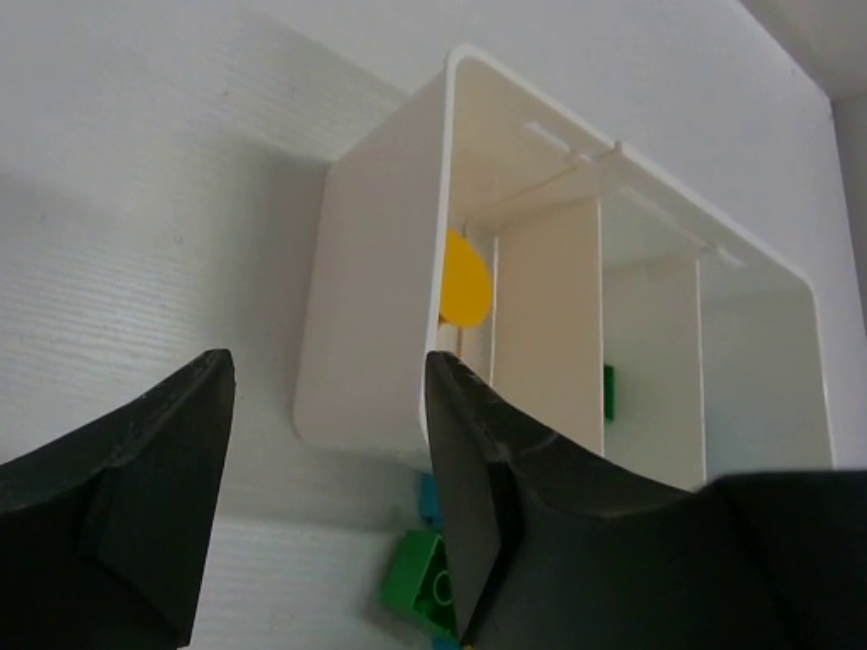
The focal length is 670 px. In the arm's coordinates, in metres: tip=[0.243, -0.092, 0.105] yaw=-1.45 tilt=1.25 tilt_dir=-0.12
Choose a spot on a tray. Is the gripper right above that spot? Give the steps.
Tray: pixel (369, 300)
Going straight down, the gripper lands at: (167, 406)
Error right in the picture ≈ 0.048 m
Error up in the picture ≈ 0.034 m
Picture right, in the arm's axes = (cos(yaw), sin(yaw)) = (cos(-1.45), sin(-1.45)) = (0.121, -0.993)
Picture up, in the arm's axes = (-sin(yaw), cos(yaw)) = (0.993, 0.121)
Move = error right × picture right + error up × picture up = 0.048 × (0.121, -0.993) + 0.034 × (0.993, 0.121) = (0.040, -0.044) m
New position = tip + move = (0.243, -0.092) + (0.040, -0.044) = (0.283, -0.136) m
Distance to move = √(0.040² + (-0.044)²) = 0.059 m
Lined up (within 0.02 m)? 0.059 ≥ 0.02, so no
